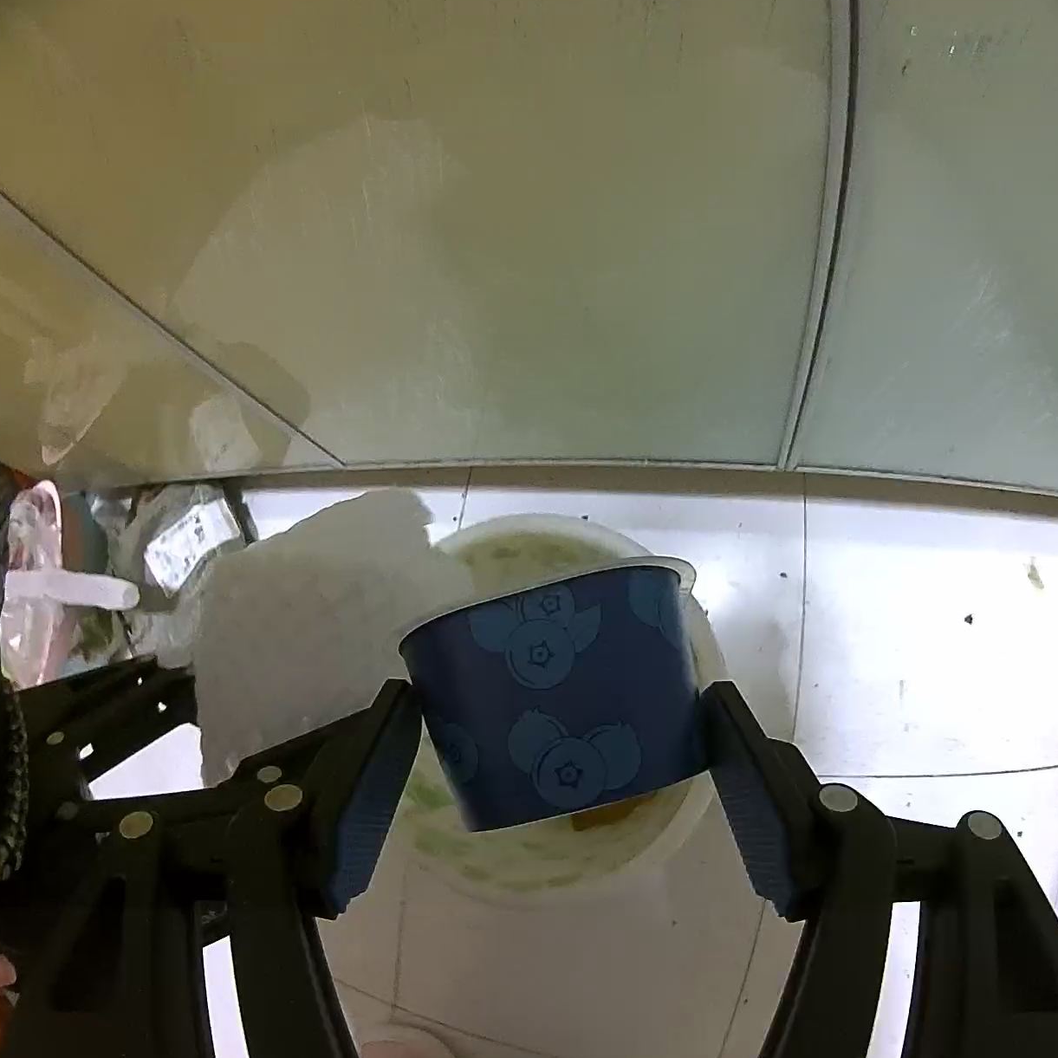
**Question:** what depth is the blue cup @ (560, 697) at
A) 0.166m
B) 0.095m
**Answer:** B)

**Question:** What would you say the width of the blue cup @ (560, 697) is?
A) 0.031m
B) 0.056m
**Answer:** B)

